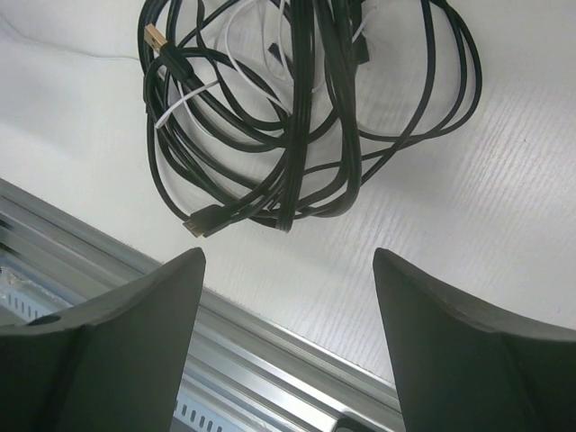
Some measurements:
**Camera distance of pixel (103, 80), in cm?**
Pixel (103, 80) has a depth from the camera of 28.6 cm.

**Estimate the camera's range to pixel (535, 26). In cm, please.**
Relative to the camera, pixel (535, 26) sits at a depth of 18.7 cm.

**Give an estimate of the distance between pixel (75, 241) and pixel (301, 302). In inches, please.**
The distance separating pixel (75, 241) and pixel (301, 302) is roughly 9.6 in.

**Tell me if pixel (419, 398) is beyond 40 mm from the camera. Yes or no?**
Yes.

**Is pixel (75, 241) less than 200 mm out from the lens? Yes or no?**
No.

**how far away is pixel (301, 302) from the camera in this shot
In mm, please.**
Relative to the camera, pixel (301, 302) sits at a depth of 275 mm.

